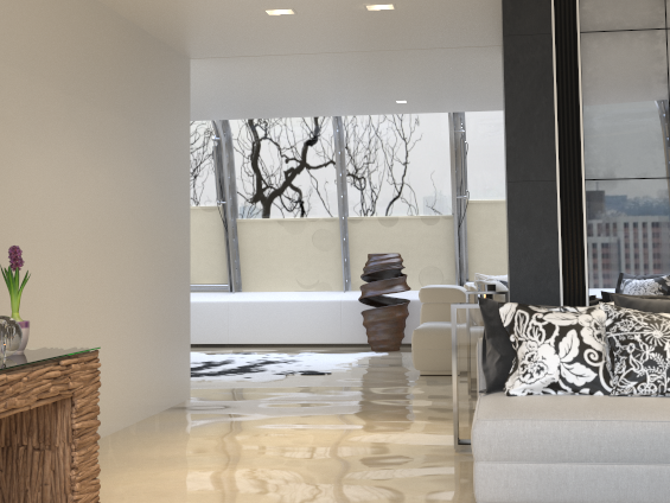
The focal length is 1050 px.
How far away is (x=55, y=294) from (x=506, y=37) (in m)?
3.10

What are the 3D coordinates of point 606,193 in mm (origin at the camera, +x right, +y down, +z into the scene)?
(1585, -336, 6105)

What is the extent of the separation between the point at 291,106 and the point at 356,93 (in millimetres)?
1139

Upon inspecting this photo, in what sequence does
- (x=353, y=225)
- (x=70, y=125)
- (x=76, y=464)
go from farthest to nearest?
1. (x=353, y=225)
2. (x=70, y=125)
3. (x=76, y=464)

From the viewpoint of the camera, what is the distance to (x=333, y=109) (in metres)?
12.2

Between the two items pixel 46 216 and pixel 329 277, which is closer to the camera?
pixel 46 216

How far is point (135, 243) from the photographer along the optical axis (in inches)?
303

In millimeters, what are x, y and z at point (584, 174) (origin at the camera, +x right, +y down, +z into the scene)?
(1460, -449, 6124)

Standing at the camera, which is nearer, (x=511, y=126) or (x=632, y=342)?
(x=632, y=342)

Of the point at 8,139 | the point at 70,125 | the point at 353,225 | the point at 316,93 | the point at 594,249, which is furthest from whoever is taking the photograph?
the point at 353,225

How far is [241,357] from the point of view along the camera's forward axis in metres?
12.7

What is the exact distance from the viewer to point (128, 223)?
24.8 feet

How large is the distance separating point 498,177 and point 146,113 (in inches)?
273

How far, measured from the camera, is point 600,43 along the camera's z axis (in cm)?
611

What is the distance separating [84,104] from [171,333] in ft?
7.86

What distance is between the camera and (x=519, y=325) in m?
5.51

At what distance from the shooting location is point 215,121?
13.7 meters

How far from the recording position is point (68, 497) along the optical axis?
4715 mm

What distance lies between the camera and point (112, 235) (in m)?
7.23

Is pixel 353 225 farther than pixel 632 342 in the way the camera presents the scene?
Yes

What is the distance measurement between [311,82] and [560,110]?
14.8 ft

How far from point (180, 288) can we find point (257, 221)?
18.7 feet

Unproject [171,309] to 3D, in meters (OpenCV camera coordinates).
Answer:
(-1.31, 0.46, 8.51)
